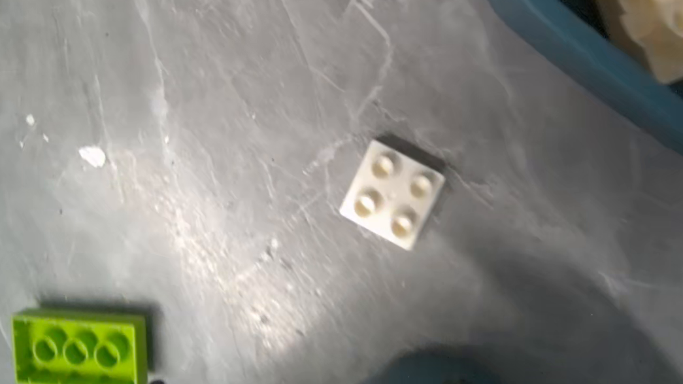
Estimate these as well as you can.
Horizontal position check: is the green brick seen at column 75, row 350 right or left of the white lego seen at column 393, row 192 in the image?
Left
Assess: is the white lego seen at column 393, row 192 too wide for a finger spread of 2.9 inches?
Nope
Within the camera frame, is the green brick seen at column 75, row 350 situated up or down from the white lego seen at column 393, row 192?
Down
